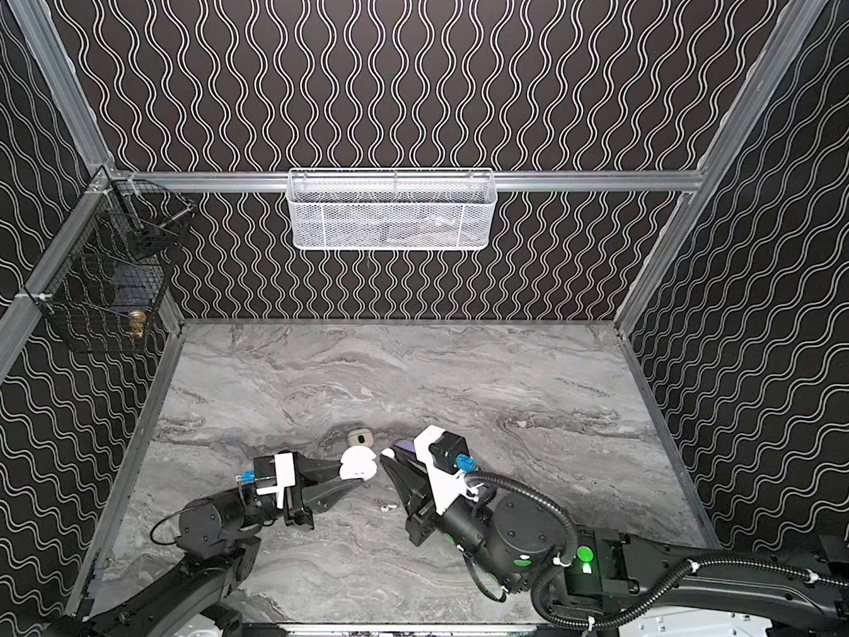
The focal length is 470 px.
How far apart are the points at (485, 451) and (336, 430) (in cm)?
32.1
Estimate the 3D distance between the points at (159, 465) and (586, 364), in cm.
100.5
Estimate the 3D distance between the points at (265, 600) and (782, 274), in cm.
101.9
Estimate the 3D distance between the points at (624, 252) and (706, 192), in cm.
19.2
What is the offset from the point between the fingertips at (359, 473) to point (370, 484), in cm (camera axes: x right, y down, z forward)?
1.5, 1.4, 0.2
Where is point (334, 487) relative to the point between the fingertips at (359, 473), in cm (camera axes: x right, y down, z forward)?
-3.2, 1.4, -1.8
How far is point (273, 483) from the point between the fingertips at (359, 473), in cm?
12.3
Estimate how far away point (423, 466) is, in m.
0.48
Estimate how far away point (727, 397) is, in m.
0.88
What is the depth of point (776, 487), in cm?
76.4
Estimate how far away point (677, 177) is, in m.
0.95
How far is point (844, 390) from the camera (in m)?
0.66
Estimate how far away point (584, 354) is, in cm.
117.4
